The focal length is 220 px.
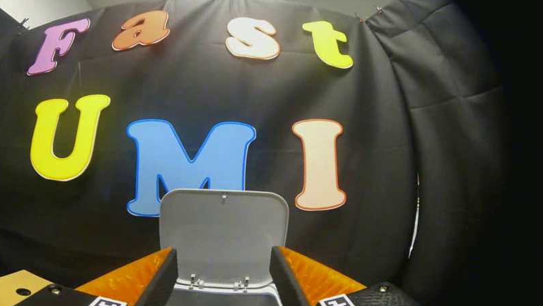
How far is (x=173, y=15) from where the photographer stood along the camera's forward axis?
59.1 centimetres

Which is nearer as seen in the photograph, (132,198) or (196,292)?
(196,292)

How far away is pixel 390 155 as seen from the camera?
66.6cm

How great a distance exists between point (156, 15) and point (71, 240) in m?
0.92

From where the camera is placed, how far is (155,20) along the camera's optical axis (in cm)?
56.0

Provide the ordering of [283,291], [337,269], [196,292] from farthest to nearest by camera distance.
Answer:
[337,269] > [196,292] > [283,291]

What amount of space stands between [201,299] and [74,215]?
452 millimetres

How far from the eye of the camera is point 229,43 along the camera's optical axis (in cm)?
62.7

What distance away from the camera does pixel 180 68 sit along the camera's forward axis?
0.56 m

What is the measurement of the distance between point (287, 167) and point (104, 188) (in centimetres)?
50.6

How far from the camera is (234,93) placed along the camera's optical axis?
0.59 metres

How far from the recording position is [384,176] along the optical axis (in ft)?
2.13

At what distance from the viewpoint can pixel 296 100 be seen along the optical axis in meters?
0.64

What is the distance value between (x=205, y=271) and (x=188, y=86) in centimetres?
52.9

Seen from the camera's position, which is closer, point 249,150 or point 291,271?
point 291,271

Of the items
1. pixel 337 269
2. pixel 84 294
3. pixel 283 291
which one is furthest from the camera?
pixel 337 269

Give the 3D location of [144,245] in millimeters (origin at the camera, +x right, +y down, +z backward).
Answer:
(-328, 285, -457)

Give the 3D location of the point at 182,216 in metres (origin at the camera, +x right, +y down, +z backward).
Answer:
(-0.121, 0.100, -0.269)

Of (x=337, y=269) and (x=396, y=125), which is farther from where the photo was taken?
(x=396, y=125)

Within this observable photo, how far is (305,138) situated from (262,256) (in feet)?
1.33

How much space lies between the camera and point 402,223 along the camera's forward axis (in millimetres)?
618

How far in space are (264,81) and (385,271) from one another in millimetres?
829

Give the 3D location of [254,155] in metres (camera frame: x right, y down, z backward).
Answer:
(-0.044, 0.008, -0.571)
